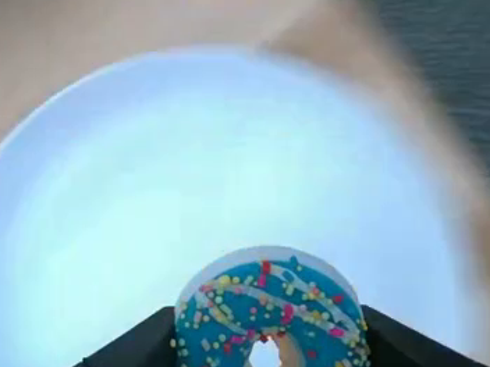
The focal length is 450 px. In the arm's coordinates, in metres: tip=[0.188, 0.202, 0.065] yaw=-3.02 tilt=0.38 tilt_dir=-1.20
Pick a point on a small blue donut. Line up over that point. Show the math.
Small blue donut: at (269, 295)
Going straight down, the gripper lands at: (269, 329)
Offset right in the picture ≈ 0.000 m
Offset up in the picture ≈ 0.010 m
Picture right, in the arm's axes = (cos(yaw), sin(yaw)) = (cos(-3.02), sin(-3.02)) = (-0.993, -0.121)
Picture up, in the arm's axes = (-sin(yaw), cos(yaw)) = (0.121, -0.993)
Move = offset right · picture right + offset up · picture up = 0.000 · (-0.993, -0.121) + 0.010 · (0.121, -0.993) = (0.001, -0.010) m
New position = tip + move = (0.188, 0.202) + (0.001, -0.010) = (0.189, 0.192) m
Distance to move = √(0.001² + (-0.010)²) = 0.010 m
Lined up before moving (within 0.02 m)? 0.010 < 0.02, so yes
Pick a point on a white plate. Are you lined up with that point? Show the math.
White plate: at (210, 150)
Going straight down, the gripper lands at: (269, 329)
Offset right in the picture ≈ -0.020 m
Offset up in the picture ≈ 0.056 m
Picture right, in the arm's axes = (cos(yaw), sin(yaw)) = (cos(-3.02), sin(-3.02)) = (-0.993, -0.121)
Picture up, in the arm's axes = (-sin(yaw), cos(yaw)) = (0.121, -0.993)
Move = offset right · picture right + offset up · picture up = -0.020 · (-0.993, -0.121) + 0.056 · (0.121, -0.993) = (0.027, -0.053) m
New position = tip + move = (0.188, 0.202) + (0.027, -0.053) = (0.215, 0.149) m
Distance to move = √(0.027² + (-0.053)²) = 0.059 m
Lined up (within 0.02 m)? 0.059 ≥ 0.02, so no
